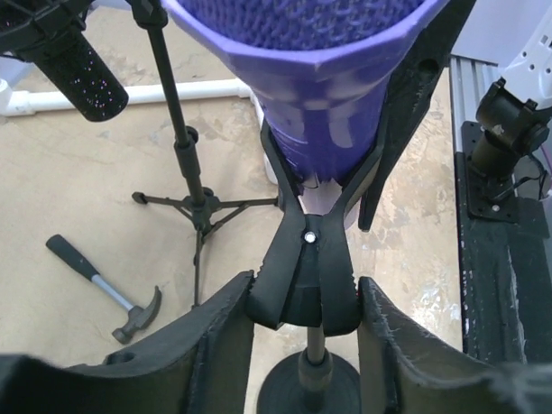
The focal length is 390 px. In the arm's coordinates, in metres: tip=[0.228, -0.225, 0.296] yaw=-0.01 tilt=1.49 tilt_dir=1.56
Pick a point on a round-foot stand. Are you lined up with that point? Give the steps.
Round-foot stand: pixel (297, 409)
Going straight down, the gripper lands at: (307, 283)
Offset right in the picture ≈ -0.004 m
Offset up in the picture ≈ 0.007 m (measured parallel to the ground, though from here the point appears below the landing spot)
Picture right, in the arm's axes = (cos(yaw), sin(yaw)) = (cos(-0.01), sin(-0.01)) = (1.000, -0.010)
Picture up, in the arm's axes = (-sin(yaw), cos(yaw)) = (0.010, 1.000)
Move = offset right * picture right + offset up * picture up = -0.004 * (1.000, -0.010) + 0.007 * (0.010, 1.000) = (-0.004, 0.007) m
Target = tip + move = (0.228, -0.225) + (-0.004, 0.007) = (0.224, -0.218) m
Length of the move = sqrt((-0.004)^2 + 0.007^2) = 0.008 m
Lined up (within 0.02 m)? 0.008 < 0.02, so yes
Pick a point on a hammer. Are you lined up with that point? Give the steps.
Hammer: pixel (142, 316)
Going straight down, the gripper lands at: (307, 283)
Offset right in the picture ≈ -0.169 m
Offset up in the picture ≈ 0.092 m (measured parallel to the ground, though from here the point appears below the landing spot)
Picture right, in the arm's axes = (cos(yaw), sin(yaw)) = (cos(-0.01), sin(-0.01)) = (1.000, -0.010)
Picture up, in the arm's axes = (-sin(yaw), cos(yaw)) = (0.010, 1.000)
Move = offset right * picture right + offset up * picture up = -0.169 * (1.000, -0.010) + 0.092 * (0.010, 1.000) = (-0.168, 0.094) m
Target = tip + move = (0.228, -0.225) + (-0.168, 0.094) = (0.060, -0.131) m
Length of the move = sqrt((-0.168)^2 + 0.094^2) = 0.193 m
Lined up (within 0.02 m)? 0.193 >= 0.02, so no
